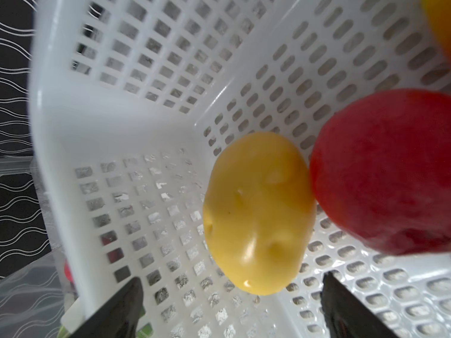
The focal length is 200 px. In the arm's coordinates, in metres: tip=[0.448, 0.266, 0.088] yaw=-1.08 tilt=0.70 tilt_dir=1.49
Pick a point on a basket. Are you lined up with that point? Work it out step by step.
Basket: at (58, 124)
Spot straight below the gripper: (245, 273)
Gap right in the picture ~ -0.106 m
Gap up in the picture ~ 0.076 m
Picture right, in the arm's axes = (cos(yaw), sin(yaw)) = (cos(-1.08), sin(-1.08)) = (0.471, -0.882)
Picture up, in the arm's axes = (-sin(yaw), cos(yaw)) = (0.882, 0.471)
Move = gap right * picture right + gap up * picture up = -0.106 * (0.471, -0.882) + 0.076 * (0.882, 0.471) = (0.017, 0.129) m
Target = tip + move = (0.448, 0.266) + (0.017, 0.129) = (0.465, 0.395) m
Distance to move = sqrt(0.017**2 + 0.129**2) = 0.130 m
Lined up (within 0.02 m)? 0.130 >= 0.02, so no
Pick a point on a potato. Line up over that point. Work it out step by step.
Potato: at (259, 213)
Spot straight below the gripper: (245, 273)
Gap right in the picture ~ 0.008 m
Gap up in the picture ~ 0.032 m
Picture right, in the arm's axes = (cos(yaw), sin(yaw)) = (cos(-1.08), sin(-1.08)) = (0.471, -0.882)
Picture up, in the arm's axes = (-sin(yaw), cos(yaw)) = (0.882, 0.471)
Move = gap right * picture right + gap up * picture up = 0.008 * (0.471, -0.882) + 0.032 * (0.882, 0.471) = (0.032, 0.008) m
Target = tip + move = (0.448, 0.266) + (0.032, 0.008) = (0.480, 0.274) m
Distance to move = sqrt(0.032**2 + 0.008**2) = 0.033 m
Lined up before moving (within 0.02 m)? 0.033 >= 0.02, so no
